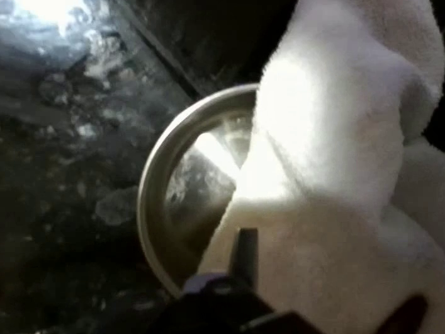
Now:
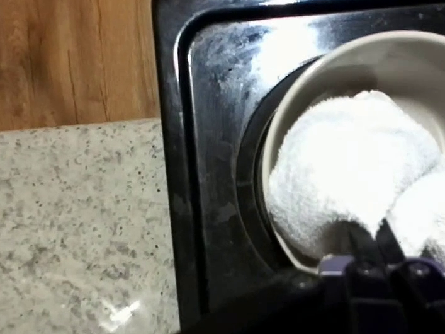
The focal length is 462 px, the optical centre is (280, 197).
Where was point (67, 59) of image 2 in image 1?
out of view
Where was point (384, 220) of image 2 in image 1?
moved
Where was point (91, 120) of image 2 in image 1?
out of view
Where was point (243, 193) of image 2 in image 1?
out of view
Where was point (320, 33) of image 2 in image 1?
out of view
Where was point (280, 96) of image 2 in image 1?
out of view
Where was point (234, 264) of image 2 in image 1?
out of view
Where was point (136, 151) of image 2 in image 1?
out of view
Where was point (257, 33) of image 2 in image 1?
out of view
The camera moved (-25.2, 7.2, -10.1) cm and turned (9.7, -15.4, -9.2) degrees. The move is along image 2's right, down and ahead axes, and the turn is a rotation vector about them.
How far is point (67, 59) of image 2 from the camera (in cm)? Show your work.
In image 1: out of view, so can't triangulate
Depth by eye ≈ 128.4 cm
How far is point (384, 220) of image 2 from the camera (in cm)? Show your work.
In image 1: it moved, so can't triangulate
Depth by eye ≈ 16.2 cm
